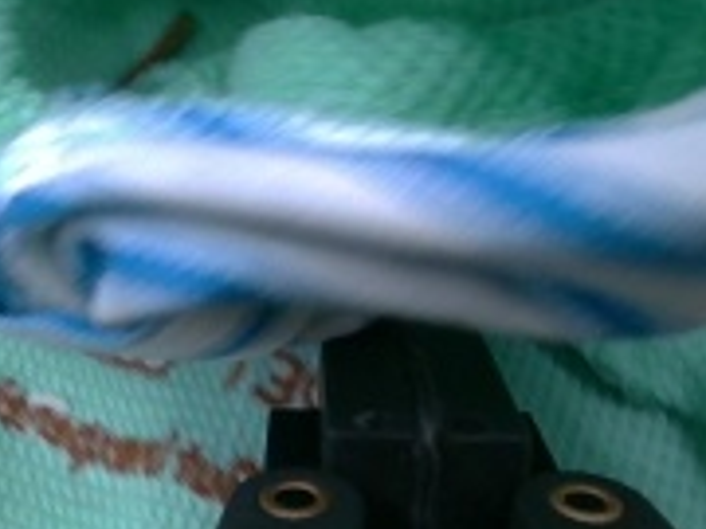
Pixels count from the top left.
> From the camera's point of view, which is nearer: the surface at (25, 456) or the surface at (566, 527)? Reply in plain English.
Of the surface at (25, 456) and the surface at (566, 527), the camera is closer to the surface at (566, 527).
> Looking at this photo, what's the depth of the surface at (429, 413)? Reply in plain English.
The camera is separated from the surface at (429, 413) by 2.9 in.
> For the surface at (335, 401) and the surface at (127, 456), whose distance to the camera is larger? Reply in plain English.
Comparing the surface at (335, 401) with the surface at (127, 456), the object at greater depth is the surface at (127, 456).
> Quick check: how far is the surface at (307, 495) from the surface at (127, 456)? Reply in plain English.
Straight-line distance, the surface at (307, 495) to the surface at (127, 456): 2.6 in.
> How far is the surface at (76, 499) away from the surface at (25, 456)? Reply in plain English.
Straight-line distance, the surface at (76, 499) to the surface at (25, 456): 0.5 in.
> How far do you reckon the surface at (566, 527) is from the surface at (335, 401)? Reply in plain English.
Between the surface at (566, 527) and the surface at (335, 401), the distance is 0.9 in.
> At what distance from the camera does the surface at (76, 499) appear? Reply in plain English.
From the viewpoint of this photo, the surface at (76, 499) is 4.9 in away.
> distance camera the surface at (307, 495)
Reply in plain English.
The photo places the surface at (307, 495) at a depth of 2.7 in.
